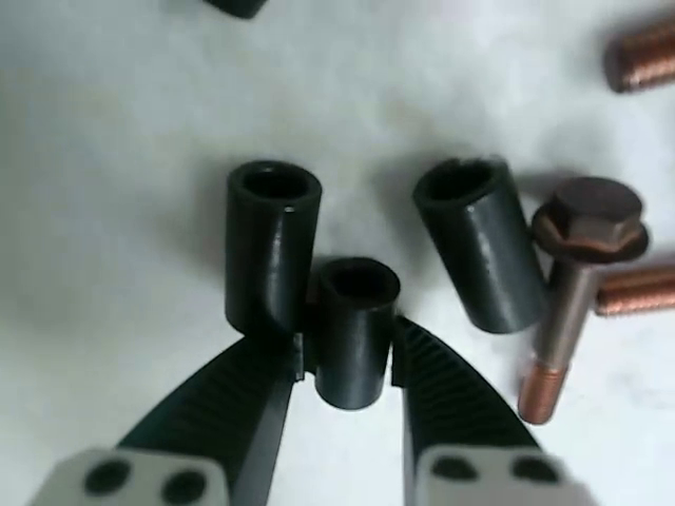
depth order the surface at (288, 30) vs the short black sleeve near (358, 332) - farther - the short black sleeve near (358, 332)
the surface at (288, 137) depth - 9.3 centimeters
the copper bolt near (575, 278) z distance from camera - 10.0 centimeters
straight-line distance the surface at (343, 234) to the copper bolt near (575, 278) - 5.0 centimeters
